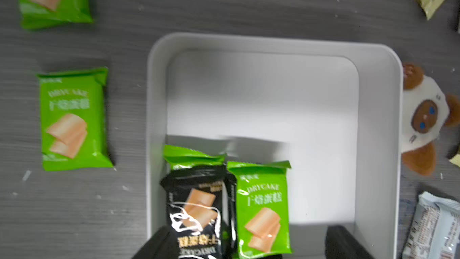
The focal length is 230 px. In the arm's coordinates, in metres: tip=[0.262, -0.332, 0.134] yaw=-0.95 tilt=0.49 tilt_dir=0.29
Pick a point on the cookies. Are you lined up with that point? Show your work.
Cookies: at (197, 218)
Spot straight below the gripper: (224, 182)
Gap right in the picture ≈ -0.021 m
Gap up in the picture ≈ -0.024 m
Picture right, in the arm's axes = (cos(yaw), sin(yaw)) = (cos(-0.95), sin(-0.95)) = (0.582, -0.813)
Picture up, in the arm's axes = (-sin(yaw), cos(yaw)) = (0.813, 0.582)
Move = gap right * picture right + gap up * picture up = -0.021 * (0.582, -0.813) + (-0.024) * (0.813, 0.582) = (-0.032, 0.003) m
New position = tip + move = (0.262, -0.332) + (-0.032, 0.003) = (0.230, -0.329) m
Length of the move = sqrt((-0.032)^2 + 0.003^2) = 0.032 m
Lined up (within 0.02 m)? 0.032 >= 0.02, so no
